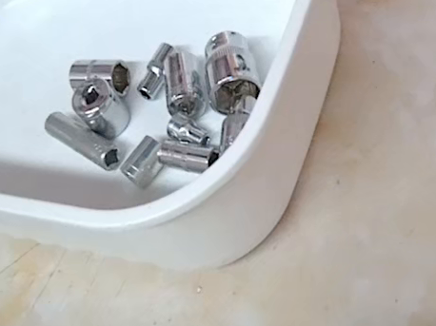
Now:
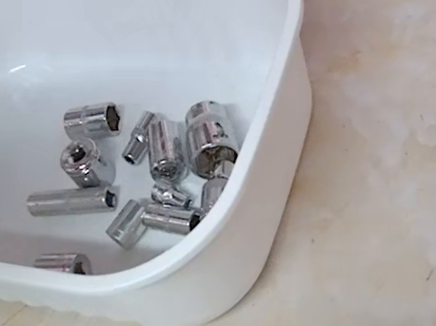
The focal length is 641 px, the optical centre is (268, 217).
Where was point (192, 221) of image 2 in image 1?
[210, 159]
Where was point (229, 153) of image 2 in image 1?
[251, 88]
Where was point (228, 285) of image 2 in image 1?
[248, 226]
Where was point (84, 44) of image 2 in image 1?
out of view
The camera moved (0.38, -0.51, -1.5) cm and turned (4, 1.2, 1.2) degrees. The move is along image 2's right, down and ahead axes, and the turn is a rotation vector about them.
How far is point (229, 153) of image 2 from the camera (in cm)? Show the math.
Match in image 1: (251, 88)
Lens distortion: small, but non-square pixels can throw off triangulation
Depth ~ 29.9 cm
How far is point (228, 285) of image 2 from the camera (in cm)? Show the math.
Match in image 1: (248, 226)
Lens distortion: small, but non-square pixels can throw off triangulation
Depth ~ 25.2 cm
